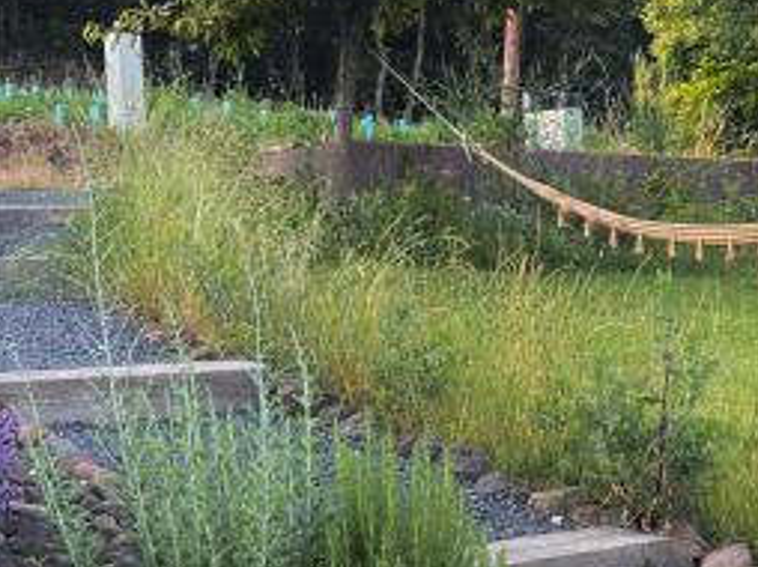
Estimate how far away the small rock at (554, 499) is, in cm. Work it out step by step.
Edges: (528, 499), (580, 499)
True size ≈ 15.6 cm
Apparent size = 580 − 528 = 52 px
Focal length ≈ 1580 px
Distance = focal length × true size / apparent size = 1580 × 15.6 / 52 = 474.0 cm
